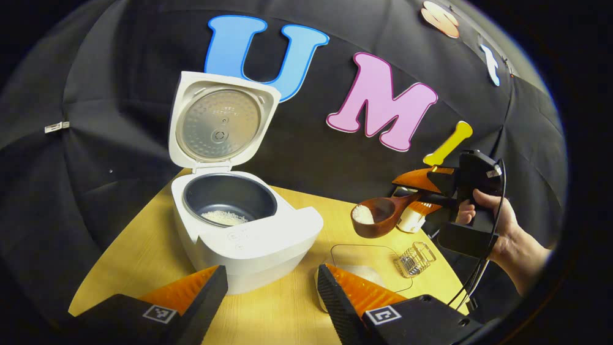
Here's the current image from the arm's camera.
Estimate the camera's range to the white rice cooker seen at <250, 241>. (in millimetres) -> 248 mm
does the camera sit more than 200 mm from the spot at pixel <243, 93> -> Yep
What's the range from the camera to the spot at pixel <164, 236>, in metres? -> 0.358 m
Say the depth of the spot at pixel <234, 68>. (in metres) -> 0.448 m
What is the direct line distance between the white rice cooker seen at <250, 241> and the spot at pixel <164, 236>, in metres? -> 0.292 m
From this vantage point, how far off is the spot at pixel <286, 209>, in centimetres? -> 42.0 cm
